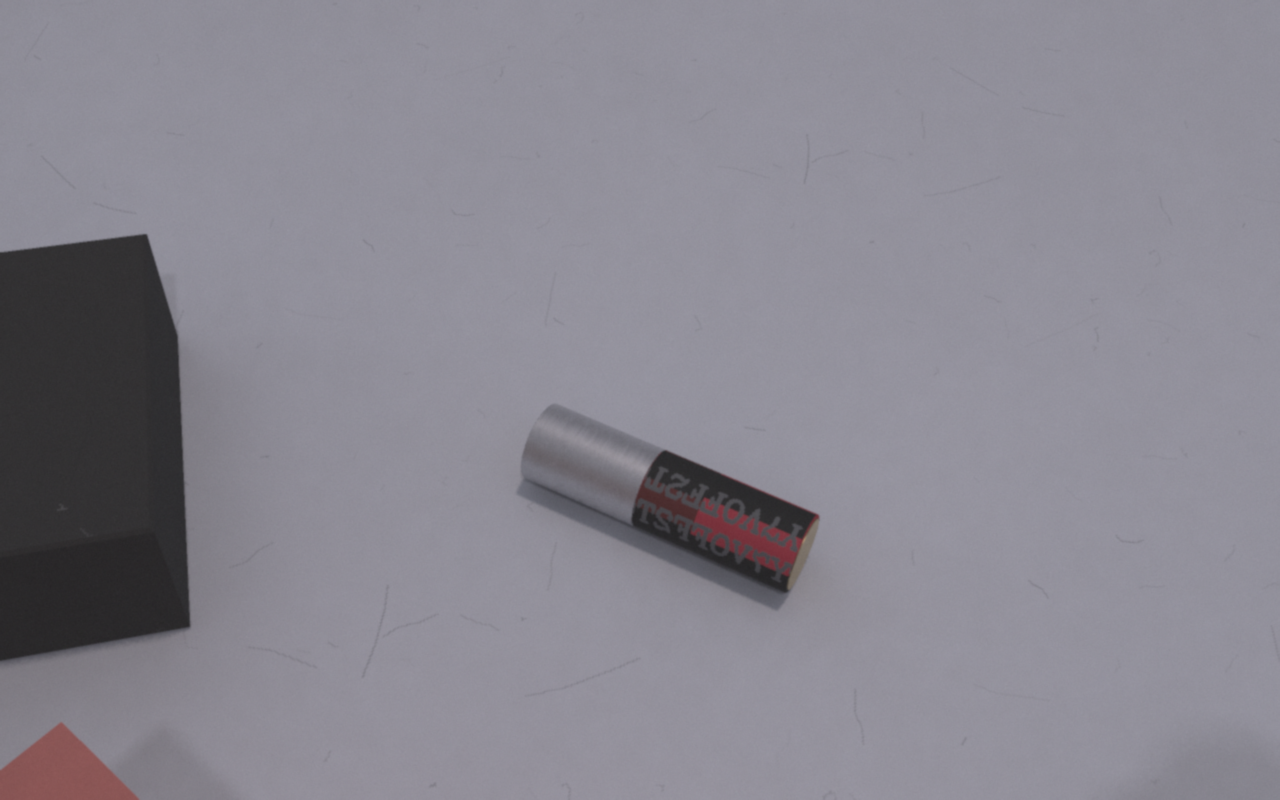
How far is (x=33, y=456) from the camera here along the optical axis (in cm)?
27.4

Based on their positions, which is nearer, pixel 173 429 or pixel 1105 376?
pixel 173 429

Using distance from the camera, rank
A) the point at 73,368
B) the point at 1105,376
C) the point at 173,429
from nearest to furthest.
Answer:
the point at 73,368, the point at 173,429, the point at 1105,376

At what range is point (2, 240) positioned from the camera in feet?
1.197

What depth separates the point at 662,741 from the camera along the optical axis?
279 mm

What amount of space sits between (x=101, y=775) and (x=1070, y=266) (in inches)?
10.98

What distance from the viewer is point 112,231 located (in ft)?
1.210

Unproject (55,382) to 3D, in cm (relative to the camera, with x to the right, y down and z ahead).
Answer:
(-12.0, -0.4, 28.7)

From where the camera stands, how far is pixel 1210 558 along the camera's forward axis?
1.031 feet

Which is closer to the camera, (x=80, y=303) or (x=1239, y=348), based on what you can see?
(x=80, y=303)

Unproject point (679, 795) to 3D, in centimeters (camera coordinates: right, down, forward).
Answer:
(0.8, 7.7, 27.2)

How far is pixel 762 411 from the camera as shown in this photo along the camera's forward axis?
337 mm

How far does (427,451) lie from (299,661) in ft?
0.196

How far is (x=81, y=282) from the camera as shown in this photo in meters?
0.306

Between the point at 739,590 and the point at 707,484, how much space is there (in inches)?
0.98

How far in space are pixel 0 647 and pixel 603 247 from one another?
0.176 metres

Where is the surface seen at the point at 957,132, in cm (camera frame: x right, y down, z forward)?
(9.4, -7.9, 41.2)

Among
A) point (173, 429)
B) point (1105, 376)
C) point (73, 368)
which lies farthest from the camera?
point (1105, 376)

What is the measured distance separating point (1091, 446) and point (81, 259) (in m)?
0.238

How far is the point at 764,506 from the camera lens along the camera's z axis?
29.6cm

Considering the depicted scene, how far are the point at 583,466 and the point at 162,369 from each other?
3.78 inches

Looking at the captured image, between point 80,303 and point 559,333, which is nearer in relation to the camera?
point 80,303

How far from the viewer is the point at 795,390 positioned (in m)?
0.342
